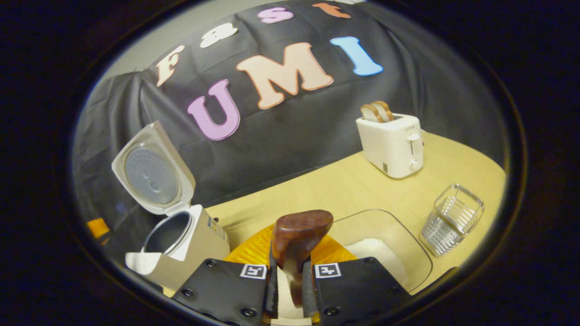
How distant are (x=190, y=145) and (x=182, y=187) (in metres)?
0.47

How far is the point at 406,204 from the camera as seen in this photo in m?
0.26

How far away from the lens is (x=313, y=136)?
2.058 ft

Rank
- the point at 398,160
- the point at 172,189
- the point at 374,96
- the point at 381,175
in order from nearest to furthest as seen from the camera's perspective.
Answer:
the point at 172,189 → the point at 398,160 → the point at 381,175 → the point at 374,96

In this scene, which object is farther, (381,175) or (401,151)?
(381,175)

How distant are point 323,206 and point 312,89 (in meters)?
0.52

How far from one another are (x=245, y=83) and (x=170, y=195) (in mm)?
576

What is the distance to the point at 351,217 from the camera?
12.17 inches

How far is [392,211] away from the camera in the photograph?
26.2cm

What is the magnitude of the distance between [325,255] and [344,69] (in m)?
0.73

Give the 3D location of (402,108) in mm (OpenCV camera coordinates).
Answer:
(556, -328, 506)

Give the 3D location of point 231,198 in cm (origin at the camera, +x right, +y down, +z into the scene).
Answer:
(-31.7, 19.7, 72.3)

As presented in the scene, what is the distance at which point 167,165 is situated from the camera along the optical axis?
0.23m

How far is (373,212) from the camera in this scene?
0.29m

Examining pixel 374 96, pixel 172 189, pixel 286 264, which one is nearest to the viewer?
pixel 286 264

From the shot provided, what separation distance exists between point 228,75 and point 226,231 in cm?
73.6

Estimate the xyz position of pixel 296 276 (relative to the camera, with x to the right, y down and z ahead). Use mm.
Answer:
(4, 96, 81)

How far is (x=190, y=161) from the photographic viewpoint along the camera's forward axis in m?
0.63

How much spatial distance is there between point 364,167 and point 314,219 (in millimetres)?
488

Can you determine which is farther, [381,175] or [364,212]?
[381,175]

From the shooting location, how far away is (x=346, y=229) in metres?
0.28

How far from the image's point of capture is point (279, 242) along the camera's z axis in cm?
7.2

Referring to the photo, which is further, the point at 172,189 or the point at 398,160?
the point at 398,160
